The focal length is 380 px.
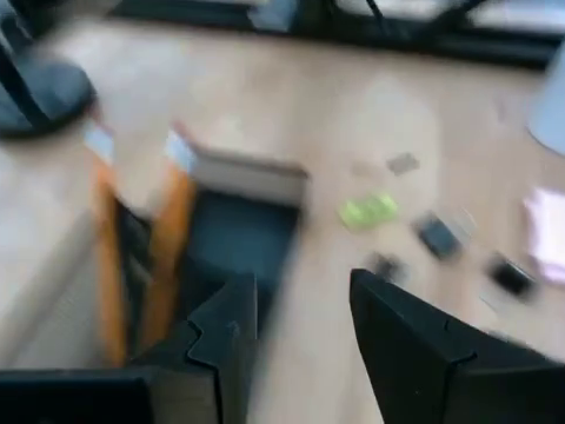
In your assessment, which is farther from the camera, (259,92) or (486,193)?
(259,92)

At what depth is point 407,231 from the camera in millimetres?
326

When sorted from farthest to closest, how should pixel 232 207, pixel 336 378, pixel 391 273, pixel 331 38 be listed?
pixel 331 38 > pixel 232 207 > pixel 391 273 > pixel 336 378

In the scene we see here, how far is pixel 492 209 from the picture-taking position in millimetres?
341

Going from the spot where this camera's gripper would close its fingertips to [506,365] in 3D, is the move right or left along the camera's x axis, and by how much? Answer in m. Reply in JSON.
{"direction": "right", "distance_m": 0.028}

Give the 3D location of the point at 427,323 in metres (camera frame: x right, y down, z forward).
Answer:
(0.027, 0.021, 0.072)

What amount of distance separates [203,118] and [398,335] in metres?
0.385

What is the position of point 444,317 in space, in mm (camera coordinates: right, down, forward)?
(31, 20, 75)

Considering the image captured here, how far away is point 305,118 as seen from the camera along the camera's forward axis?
42.0cm

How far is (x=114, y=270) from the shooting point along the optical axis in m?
0.209

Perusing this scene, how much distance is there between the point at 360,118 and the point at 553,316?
0.251m

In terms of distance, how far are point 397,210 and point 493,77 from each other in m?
0.253

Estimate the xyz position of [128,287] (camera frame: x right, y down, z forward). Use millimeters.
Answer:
(-87, 43, 211)

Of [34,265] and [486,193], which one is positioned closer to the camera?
[34,265]

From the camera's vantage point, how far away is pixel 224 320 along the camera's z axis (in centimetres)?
7.3

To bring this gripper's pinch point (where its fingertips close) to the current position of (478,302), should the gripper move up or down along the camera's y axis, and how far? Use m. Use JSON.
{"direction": "down", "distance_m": 0.046}

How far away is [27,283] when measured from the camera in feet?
0.962

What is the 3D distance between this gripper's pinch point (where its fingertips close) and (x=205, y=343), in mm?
49

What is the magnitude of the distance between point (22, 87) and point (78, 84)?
61mm

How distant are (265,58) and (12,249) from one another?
0.361 metres

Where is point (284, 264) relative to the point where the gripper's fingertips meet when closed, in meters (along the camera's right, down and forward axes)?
(-0.004, 0.022, 0.196)

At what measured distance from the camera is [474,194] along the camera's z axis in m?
0.351

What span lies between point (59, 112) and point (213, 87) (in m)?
0.171

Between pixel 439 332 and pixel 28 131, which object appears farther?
pixel 28 131

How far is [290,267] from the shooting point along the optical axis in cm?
30.4

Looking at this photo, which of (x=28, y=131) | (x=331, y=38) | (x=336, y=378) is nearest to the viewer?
(x=336, y=378)

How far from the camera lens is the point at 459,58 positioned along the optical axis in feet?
1.579
